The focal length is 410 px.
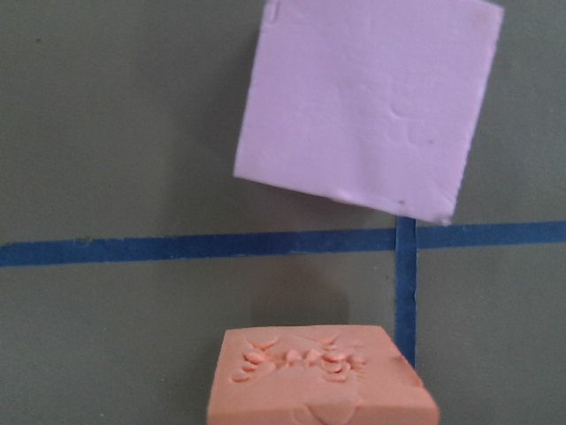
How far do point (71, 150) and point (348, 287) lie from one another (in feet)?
0.409

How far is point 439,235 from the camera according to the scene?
17.8 centimetres

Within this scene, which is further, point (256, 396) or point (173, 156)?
point (173, 156)

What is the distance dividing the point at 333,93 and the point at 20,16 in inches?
4.95

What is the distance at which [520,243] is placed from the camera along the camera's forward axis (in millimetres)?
182

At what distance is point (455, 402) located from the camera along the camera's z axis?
189 mm

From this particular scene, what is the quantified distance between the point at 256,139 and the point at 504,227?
13.0 centimetres

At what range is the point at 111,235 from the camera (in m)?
0.165

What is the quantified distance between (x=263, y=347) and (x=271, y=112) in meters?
0.076

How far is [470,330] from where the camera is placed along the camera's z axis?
185 mm

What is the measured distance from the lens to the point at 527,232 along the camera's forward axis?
0.595ft

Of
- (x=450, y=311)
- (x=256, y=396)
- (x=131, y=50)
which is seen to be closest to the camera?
(x=256, y=396)

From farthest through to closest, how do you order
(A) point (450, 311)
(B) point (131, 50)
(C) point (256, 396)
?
(A) point (450, 311)
(B) point (131, 50)
(C) point (256, 396)

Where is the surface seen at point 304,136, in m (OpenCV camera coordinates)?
(0.006, -0.020, 0.108)

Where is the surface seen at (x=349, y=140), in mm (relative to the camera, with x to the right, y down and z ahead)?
(18, -20, 109)

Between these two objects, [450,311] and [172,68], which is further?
[450,311]

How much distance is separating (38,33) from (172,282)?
0.107 meters

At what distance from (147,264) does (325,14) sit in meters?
0.116

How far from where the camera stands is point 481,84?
0.360 ft

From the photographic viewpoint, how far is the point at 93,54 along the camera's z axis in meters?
0.155

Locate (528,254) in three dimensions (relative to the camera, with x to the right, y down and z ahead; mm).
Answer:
(109, 18, 183)

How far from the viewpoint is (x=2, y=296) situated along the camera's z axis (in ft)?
0.538

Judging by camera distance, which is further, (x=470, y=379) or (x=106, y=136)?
(x=470, y=379)
